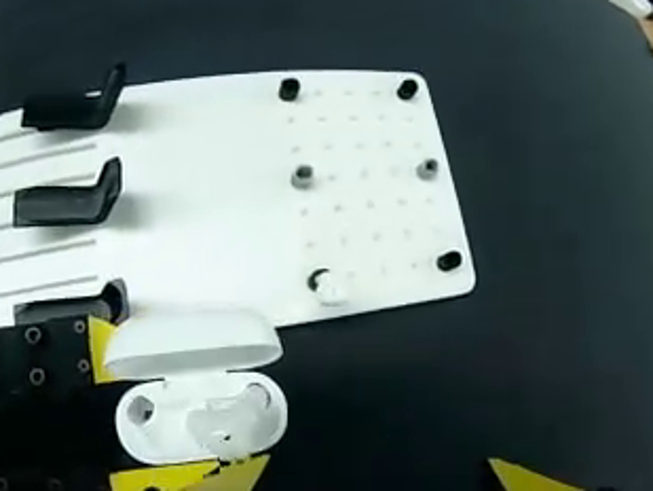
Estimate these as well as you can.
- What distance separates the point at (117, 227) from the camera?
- 229 mm.
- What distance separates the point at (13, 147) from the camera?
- 225 mm.
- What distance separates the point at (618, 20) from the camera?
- 426 mm.
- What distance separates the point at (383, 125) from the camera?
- 281 mm.
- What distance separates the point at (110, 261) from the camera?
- 224 mm.
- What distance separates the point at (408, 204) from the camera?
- 270 mm.
